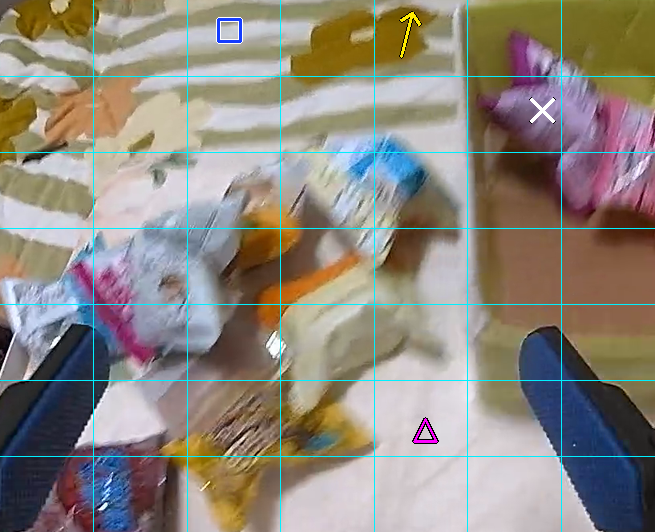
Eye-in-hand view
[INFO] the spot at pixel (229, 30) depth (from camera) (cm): 94.9
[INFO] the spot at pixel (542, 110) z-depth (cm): 32.4
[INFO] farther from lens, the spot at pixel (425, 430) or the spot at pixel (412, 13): spot at pixel (412, 13)
